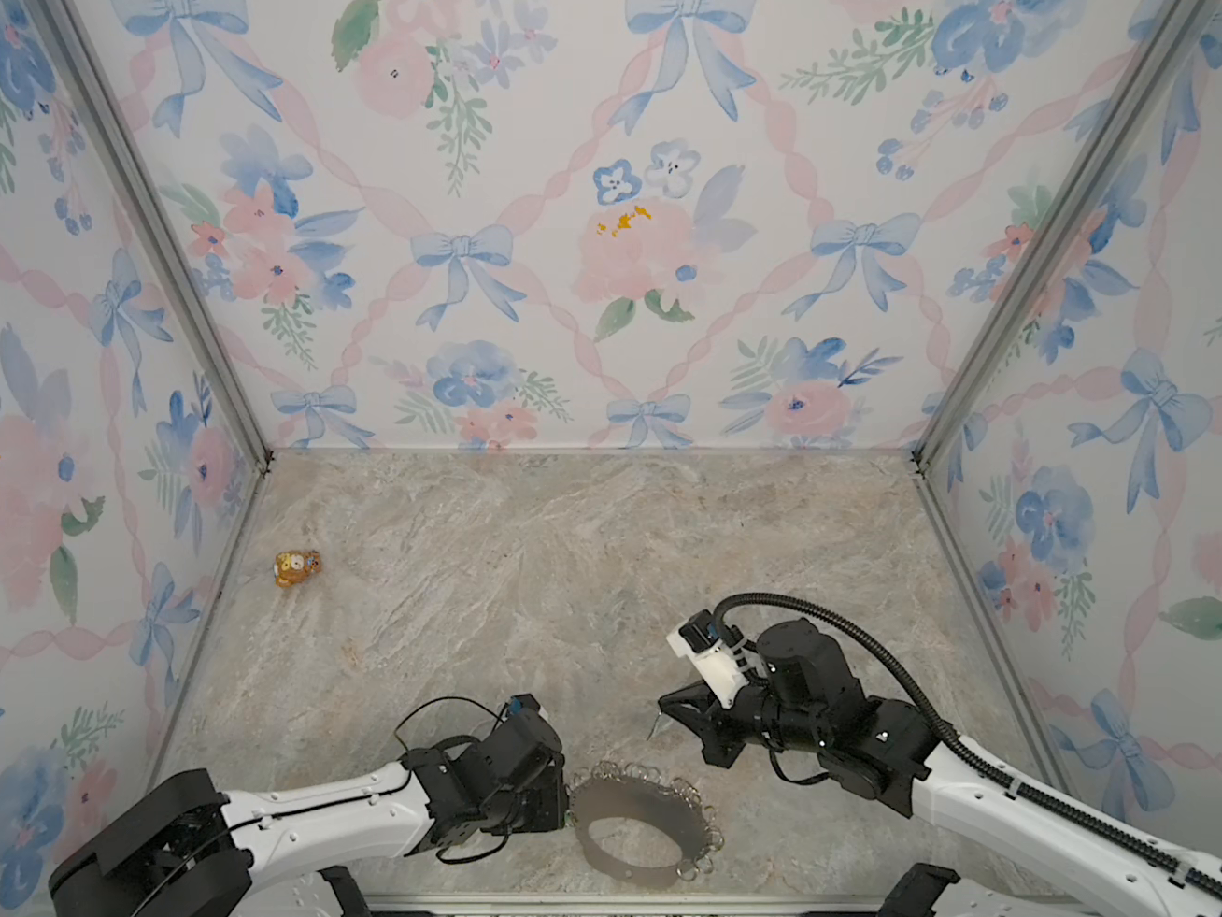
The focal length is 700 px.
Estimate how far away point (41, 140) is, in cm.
74.4
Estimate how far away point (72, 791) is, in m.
0.782
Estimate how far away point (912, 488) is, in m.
1.212
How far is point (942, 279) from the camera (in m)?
1.014
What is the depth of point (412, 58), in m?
0.803
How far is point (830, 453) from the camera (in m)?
1.250
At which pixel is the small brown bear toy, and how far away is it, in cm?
(290, 567), 103.7 cm
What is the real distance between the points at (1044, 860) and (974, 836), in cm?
4.7
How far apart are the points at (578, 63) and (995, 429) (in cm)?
82.2
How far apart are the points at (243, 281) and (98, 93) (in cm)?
26.4
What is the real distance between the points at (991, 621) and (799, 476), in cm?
36.8
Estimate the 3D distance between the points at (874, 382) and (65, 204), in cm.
115.0
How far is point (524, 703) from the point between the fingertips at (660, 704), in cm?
15.6
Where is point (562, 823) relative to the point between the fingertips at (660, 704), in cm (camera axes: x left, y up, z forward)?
11.0, -11.7, -4.0
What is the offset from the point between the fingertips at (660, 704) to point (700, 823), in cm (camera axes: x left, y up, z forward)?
-5.7, -15.8, 5.6
